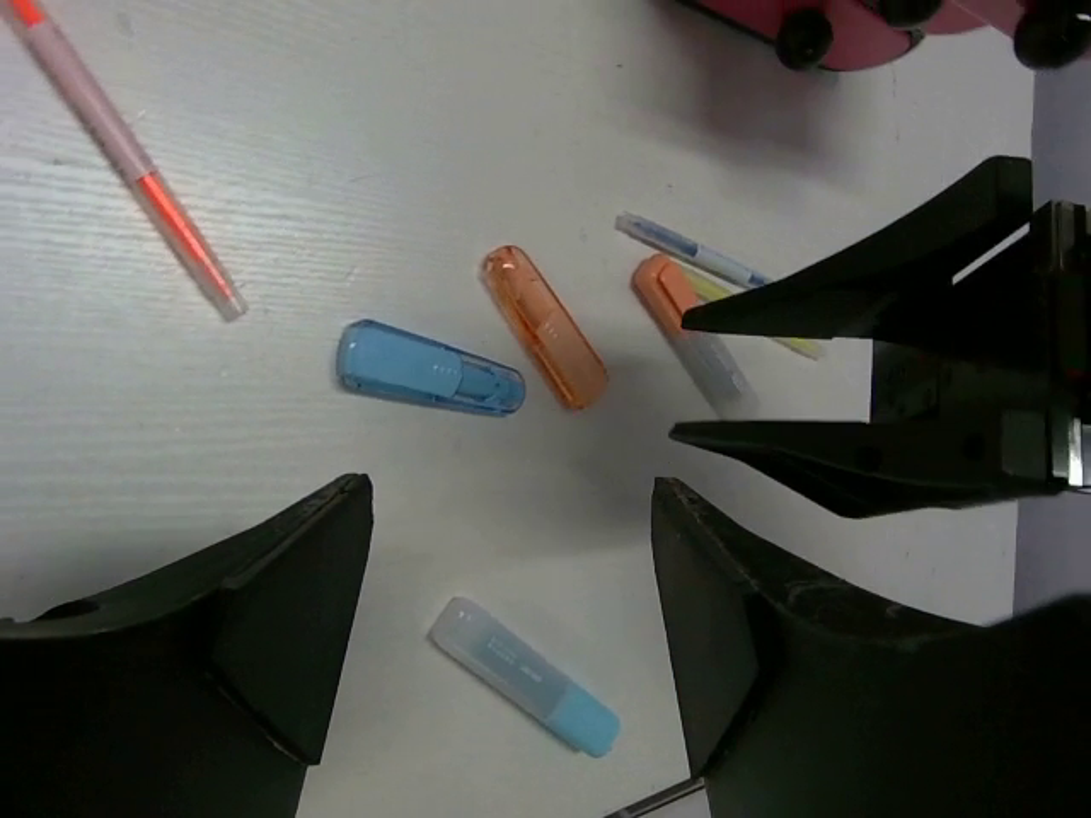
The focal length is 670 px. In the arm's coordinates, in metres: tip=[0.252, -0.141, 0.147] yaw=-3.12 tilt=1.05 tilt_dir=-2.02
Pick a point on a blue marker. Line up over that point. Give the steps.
Blue marker: at (384, 362)
Spot straight below the gripper: (306, 458)
Error right in the picture ≈ 0.026 m
Error up in the picture ≈ 0.037 m
Picture right, in the arm's axes = (cos(yaw), sin(yaw)) = (cos(-3.12), sin(-3.12)) = (-1.000, -0.022)
Picture up, in the arm's axes = (-sin(yaw), cos(yaw)) = (0.022, -1.000)
Move = error right × picture right + error up × picture up = 0.026 × (-1.000, -0.022) + 0.037 × (0.022, -1.000) = (-0.025, -0.038) m
Goal = tip + move = (0.252, -0.141) + (-0.025, -0.038) = (0.227, -0.179) m
Length of the move = √((-0.025)² + (-0.038)²) = 0.045 m
Already lined up (within 0.02 m)? 0.045 ≥ 0.02, so no
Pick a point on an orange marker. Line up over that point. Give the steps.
Orange marker: at (46, 43)
Spot straight below the gripper: (306, 458)
Error right in the picture ≈ -0.081 m
Error up in the picture ≈ 0.132 m
Picture right, in the arm's axes = (cos(yaw), sin(yaw)) = (cos(-3.12), sin(-3.12)) = (-1.000, -0.022)
Picture up, in the arm's axes = (-sin(yaw), cos(yaw)) = (0.022, -1.000)
Move = error right × picture right + error up × picture up = -0.081 × (-1.000, -0.022) + 0.132 × (0.022, -1.000) = (0.084, -0.130) m
Goal = tip + move = (0.252, -0.141) + (0.084, -0.130) = (0.336, -0.271) m
Length of the move = √(0.084² + (-0.130)²) = 0.155 m
Already lined up (within 0.02 m)? 0.155 ≥ 0.02, so no
